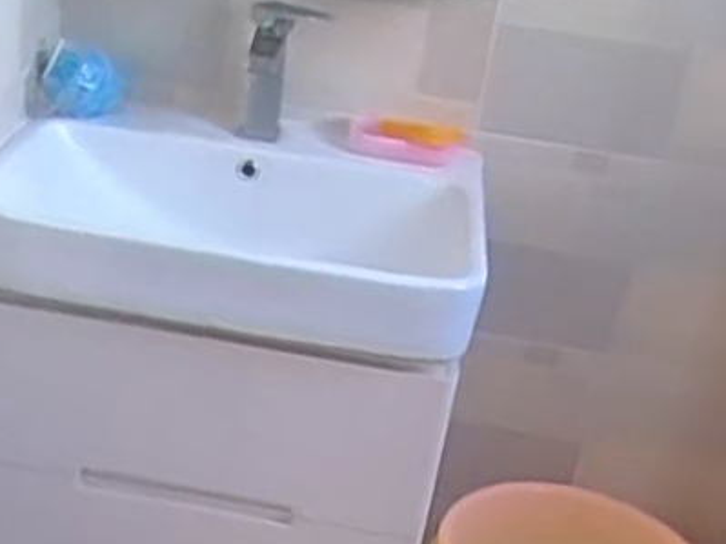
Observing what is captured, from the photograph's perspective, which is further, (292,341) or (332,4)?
(332,4)

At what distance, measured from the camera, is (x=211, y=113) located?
197.5cm

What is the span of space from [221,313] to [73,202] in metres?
0.45

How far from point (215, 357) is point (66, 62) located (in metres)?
0.51

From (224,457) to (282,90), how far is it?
0.54m

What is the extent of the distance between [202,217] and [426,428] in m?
0.50

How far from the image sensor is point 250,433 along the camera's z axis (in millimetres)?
1527

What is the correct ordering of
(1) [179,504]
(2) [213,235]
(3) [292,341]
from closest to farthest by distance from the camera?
(3) [292,341], (1) [179,504], (2) [213,235]

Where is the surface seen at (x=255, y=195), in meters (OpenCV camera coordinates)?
(-0.157, -0.109, 1.771)

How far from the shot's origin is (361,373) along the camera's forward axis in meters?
1.46

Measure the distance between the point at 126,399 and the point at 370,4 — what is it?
0.62 meters

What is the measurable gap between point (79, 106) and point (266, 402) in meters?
0.53

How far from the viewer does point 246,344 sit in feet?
4.75

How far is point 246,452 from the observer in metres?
1.54

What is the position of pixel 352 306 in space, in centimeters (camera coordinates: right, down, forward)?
(-1.5, 4.0, 140.6)

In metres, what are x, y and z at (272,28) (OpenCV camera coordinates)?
(-0.129, -0.335, 1.722)

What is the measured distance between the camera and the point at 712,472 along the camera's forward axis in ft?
6.57

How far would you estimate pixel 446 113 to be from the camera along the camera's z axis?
1818 mm

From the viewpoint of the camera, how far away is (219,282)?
4.561 feet

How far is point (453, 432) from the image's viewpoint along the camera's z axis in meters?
1.94

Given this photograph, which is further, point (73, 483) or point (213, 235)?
point (213, 235)

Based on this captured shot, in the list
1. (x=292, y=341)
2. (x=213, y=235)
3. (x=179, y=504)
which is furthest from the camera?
(x=213, y=235)
